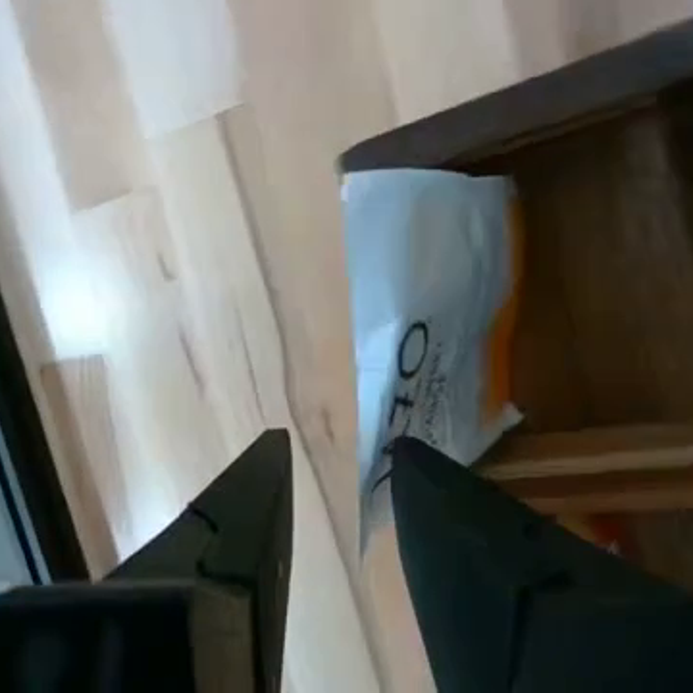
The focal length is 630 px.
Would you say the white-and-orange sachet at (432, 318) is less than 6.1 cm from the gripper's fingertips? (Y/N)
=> Y
